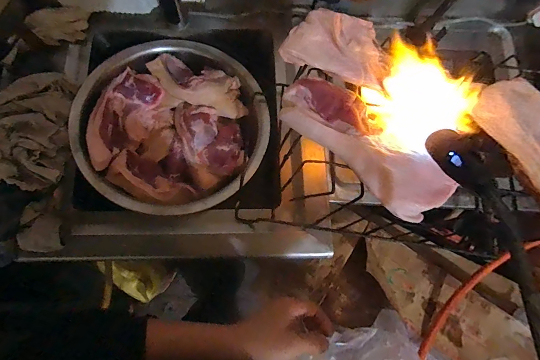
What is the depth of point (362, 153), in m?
0.37
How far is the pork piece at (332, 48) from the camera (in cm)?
41.1
